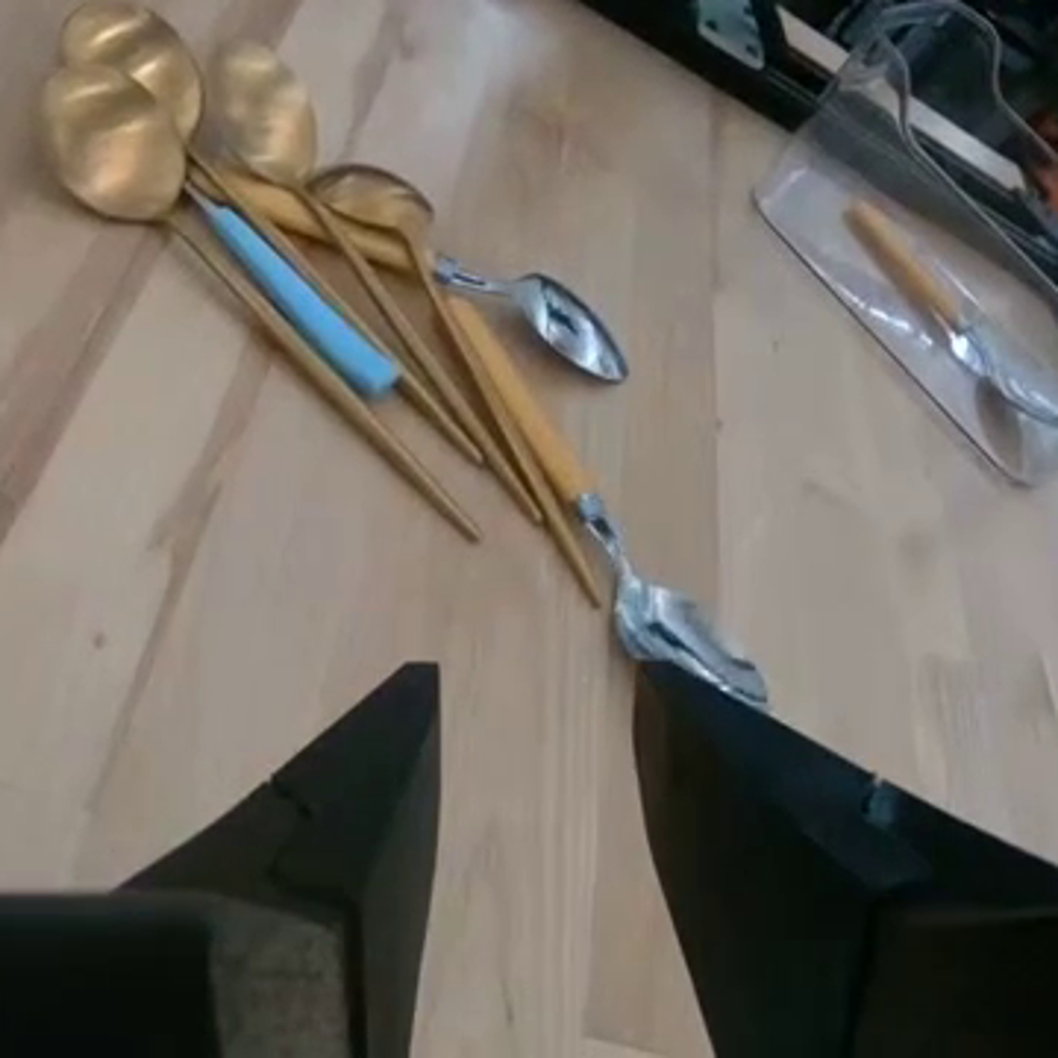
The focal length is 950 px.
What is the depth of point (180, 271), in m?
0.32
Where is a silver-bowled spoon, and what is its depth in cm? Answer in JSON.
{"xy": [559, 312], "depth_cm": 38.6}
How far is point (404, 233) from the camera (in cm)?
36.3
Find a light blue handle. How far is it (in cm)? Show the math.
Location: (362, 365)
Opposite edges: (202, 203), (389, 390)
Size in pixels = √((389 - 202)² + (390 - 203)²) = 264 px
Actual size ≈ 9.4 cm
Depth = focal length × actual size / size in pixels = 950 × 9.4 / 264 = 33.8 cm
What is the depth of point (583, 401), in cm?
38.2
